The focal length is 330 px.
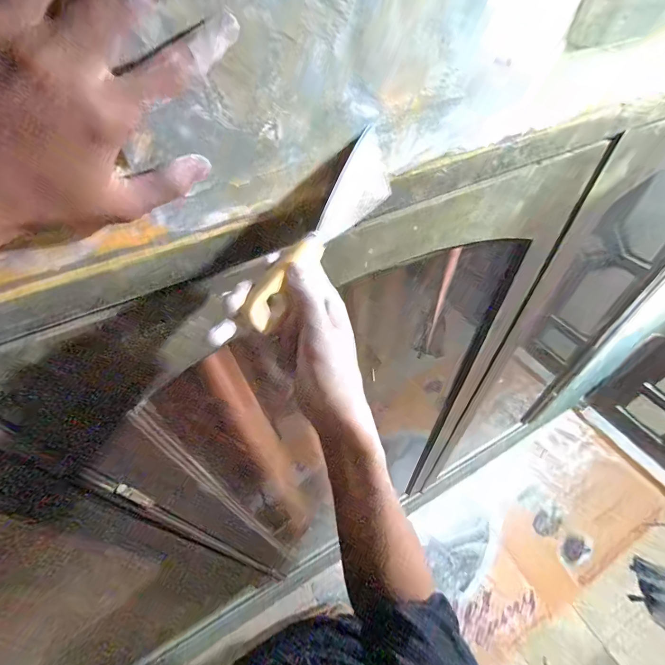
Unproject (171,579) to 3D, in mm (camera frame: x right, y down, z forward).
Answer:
(-238, 366, 488)

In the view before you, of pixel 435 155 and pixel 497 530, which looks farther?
pixel 497 530

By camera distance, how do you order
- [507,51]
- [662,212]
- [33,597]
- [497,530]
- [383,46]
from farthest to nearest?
1. [497,530]
2. [662,212]
3. [33,597]
4. [507,51]
5. [383,46]

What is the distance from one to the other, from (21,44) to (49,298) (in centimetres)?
14.3

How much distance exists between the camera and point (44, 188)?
15.6 cm

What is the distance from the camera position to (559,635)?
4.880 ft

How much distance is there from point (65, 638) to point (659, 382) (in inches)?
97.83

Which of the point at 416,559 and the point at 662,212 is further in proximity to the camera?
the point at 662,212

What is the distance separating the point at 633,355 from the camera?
1.729 meters

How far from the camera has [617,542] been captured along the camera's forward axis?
1752 mm

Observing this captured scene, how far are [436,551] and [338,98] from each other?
2101 mm

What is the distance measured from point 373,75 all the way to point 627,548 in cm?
246.5

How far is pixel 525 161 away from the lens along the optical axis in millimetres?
363

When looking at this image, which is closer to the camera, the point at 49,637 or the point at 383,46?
the point at 383,46

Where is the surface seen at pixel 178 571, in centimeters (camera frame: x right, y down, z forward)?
(-23.1, 35.8, 49.3)

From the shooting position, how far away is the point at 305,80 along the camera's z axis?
0.677 feet

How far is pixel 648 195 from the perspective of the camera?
5.049 ft

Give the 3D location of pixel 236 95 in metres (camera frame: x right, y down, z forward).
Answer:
(-0.056, -0.139, 0.194)

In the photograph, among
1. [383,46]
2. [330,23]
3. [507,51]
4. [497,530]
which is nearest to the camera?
[330,23]

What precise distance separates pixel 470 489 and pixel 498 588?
0.474 m

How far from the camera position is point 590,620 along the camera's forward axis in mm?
1609

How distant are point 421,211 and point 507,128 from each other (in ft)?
0.335

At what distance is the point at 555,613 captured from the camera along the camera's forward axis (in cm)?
153.9
